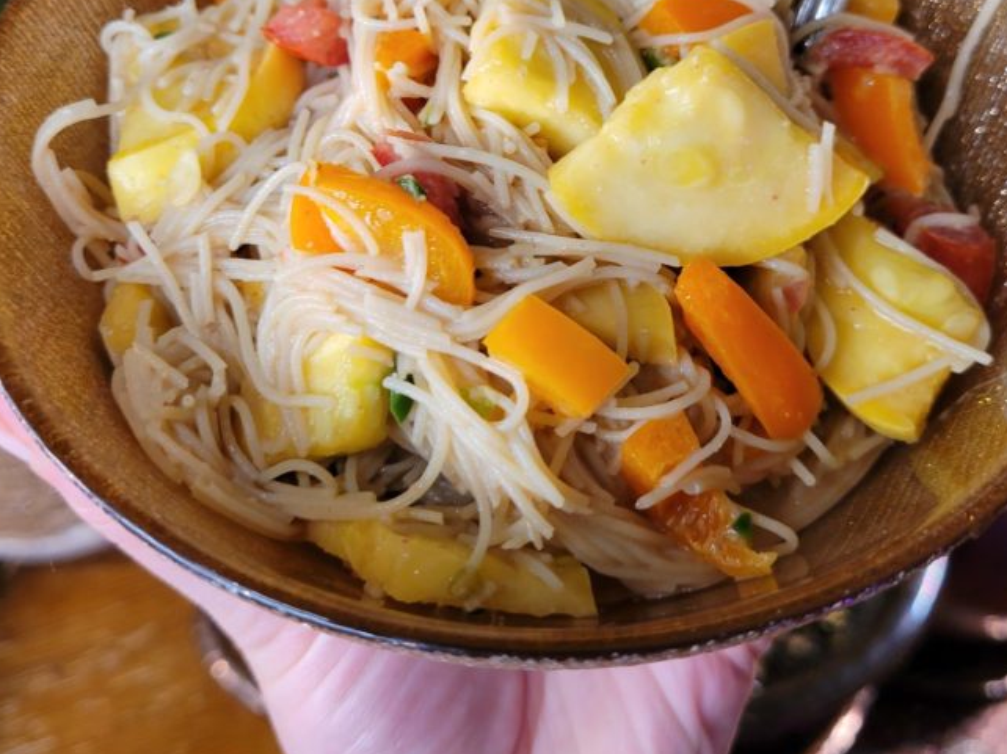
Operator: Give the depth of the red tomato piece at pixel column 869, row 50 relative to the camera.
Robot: 32.1 cm
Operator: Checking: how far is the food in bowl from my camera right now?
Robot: 30.2 cm
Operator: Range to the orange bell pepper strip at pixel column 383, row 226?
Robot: 29.4 cm
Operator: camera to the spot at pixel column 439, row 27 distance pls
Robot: 32.1 cm
